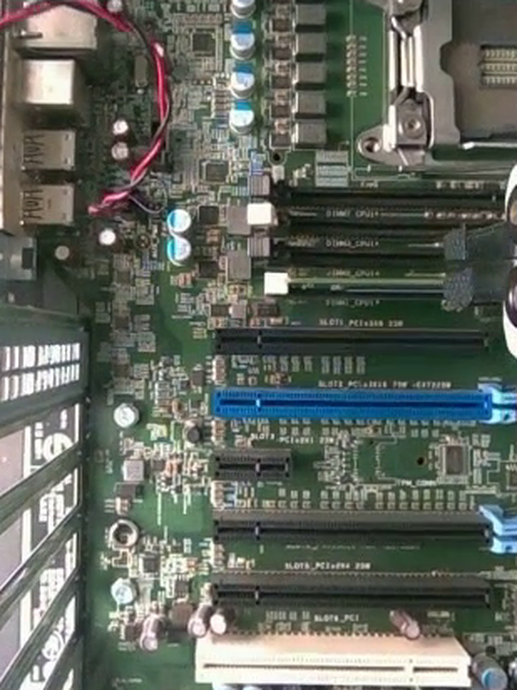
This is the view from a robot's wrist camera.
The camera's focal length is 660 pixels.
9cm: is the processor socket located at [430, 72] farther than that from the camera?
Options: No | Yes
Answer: Yes
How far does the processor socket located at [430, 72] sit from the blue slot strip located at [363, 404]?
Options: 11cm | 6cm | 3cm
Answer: 11cm
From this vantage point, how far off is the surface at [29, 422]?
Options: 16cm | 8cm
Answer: 16cm
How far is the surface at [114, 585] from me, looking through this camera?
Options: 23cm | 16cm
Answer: 23cm
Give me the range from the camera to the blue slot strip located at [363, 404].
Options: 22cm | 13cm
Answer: 22cm
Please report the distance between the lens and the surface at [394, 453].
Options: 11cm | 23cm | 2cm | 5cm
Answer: 23cm
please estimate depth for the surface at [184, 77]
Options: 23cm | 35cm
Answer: 23cm
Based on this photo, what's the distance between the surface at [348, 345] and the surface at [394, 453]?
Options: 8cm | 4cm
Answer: 4cm
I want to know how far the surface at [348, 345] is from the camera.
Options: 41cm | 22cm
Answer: 22cm
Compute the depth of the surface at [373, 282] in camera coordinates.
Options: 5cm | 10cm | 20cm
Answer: 20cm
